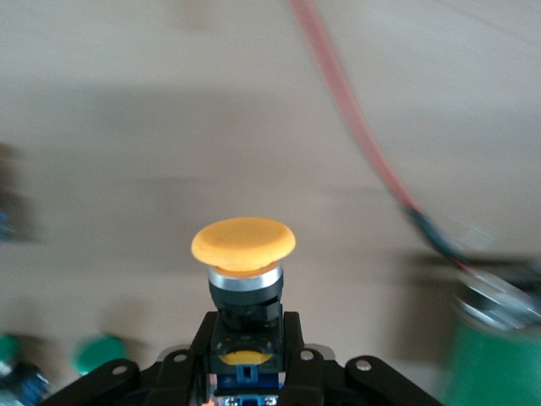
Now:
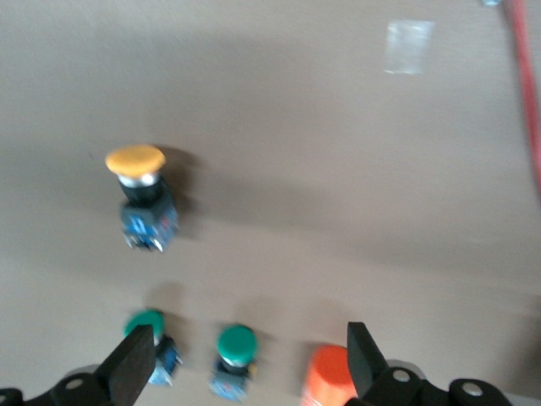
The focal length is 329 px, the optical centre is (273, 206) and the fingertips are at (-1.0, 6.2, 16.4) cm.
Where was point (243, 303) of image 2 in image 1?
[104, 309]
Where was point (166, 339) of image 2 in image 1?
[25, 367]
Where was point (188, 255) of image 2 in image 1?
[32, 262]
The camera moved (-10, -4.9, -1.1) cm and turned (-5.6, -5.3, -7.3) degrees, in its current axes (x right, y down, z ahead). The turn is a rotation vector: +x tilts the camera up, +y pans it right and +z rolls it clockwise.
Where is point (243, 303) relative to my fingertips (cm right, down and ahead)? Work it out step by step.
In image 1: (104, 309)
Lens distortion: small
With the camera's turn undone = (104, 309) rotated by (5.6, 5.3, 7.3) degrees = (135, 252)
Disparity in x = 135 − 243 = -108 px
Pixels from centre = 135 − 273 = -138 px
Depth = (focal length × move right − pixels from centre × move ahead) / disparity = (329 × (-10) − (-138) × (-1.1)) / (-108) = (-3290 − 151.8) / (-108) = -3441.8 / (-108) = 31.9 cm
Right of the camera = (x − centre x) × depth / focal length = (243 − 273) × 31.9 / 329 = -2.9 cm
Down from the camera = (y − centre y) × depth / focal length = (303 − 206) × 31.9 / 329 = 9.4 cm
Offset = (right, down, depth) − fingertips = (-2.9, 9.4, 31.9) − (-1.0, 6.2, 16.4) = (-1.9, 3.2, 15.5) cm
Between the fingers? no
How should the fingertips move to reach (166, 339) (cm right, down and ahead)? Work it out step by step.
In image 1: (25, 367)
Lens distortion: small
With the camera's turn undone = (25, 367) rotated by (5.6, 5.3, 7.3) degrees = (63, 293)
Disparity in x = 63 − 166 = -103 px
Pixels from centre = 63 − 273 = -210 px
Depth = (focal length × move right − pixels from centre × move ahead) / disparity = (329 × (-10) − (-210) × (-1.1)) / (-103) = (-3290 − 231) / (-103) = -3521 / (-103) = 34.2 cm
Right of the camera = (x − centre x) × depth / focal length = (166 − 273) × 34.2 / 329 = -11.1 cm
Down from the camera = (y − centre y) × depth / focal length = (339 − 206) × 34.2 / 329 = 13.8 cm
Offset = (right, down, depth) − fingertips = (-11.1, 13.8, 34.2) − (-1.0, 6.2, 16.4) = (-10.1, 7.6, 17.8) cm
Between the fingers? no
